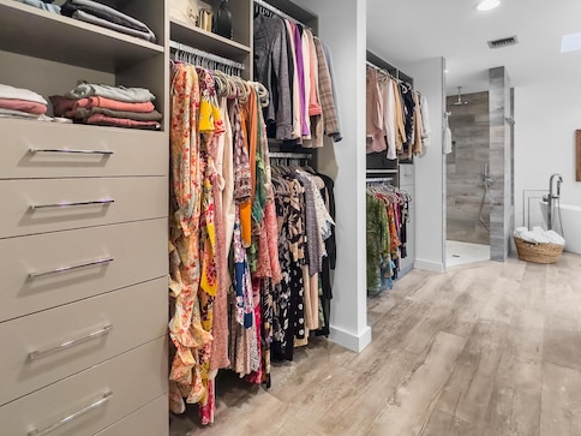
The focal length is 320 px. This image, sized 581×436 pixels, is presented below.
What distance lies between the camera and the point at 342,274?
7.16 ft

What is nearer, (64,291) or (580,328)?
(64,291)

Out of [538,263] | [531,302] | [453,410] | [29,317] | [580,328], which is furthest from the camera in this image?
[538,263]

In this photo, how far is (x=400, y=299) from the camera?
2959 millimetres

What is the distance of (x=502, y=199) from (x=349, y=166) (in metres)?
3.04

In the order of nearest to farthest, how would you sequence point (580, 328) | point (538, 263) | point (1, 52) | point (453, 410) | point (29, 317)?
point (29, 317) → point (1, 52) → point (453, 410) → point (580, 328) → point (538, 263)

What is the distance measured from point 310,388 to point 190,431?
609 mm

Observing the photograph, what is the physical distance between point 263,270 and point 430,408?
1.04 metres

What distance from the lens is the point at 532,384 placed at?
1.79m

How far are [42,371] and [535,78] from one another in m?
5.57

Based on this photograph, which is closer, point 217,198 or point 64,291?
point 64,291

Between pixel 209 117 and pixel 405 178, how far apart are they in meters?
2.82

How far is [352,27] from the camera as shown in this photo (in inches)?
77.0

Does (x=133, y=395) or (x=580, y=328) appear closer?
(x=133, y=395)

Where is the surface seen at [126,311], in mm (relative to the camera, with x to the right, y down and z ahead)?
(-573, 321, 1173)

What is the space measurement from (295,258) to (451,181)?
4.52 m

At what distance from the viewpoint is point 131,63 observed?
135cm

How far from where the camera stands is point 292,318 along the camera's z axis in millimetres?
1940

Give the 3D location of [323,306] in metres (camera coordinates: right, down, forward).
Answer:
(0.22, 0.57, 2.16)

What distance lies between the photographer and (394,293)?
3108 mm

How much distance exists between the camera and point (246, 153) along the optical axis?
1471 mm

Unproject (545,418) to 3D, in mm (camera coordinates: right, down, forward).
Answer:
(1183, 917, 1552)

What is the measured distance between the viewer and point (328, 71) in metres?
1.92
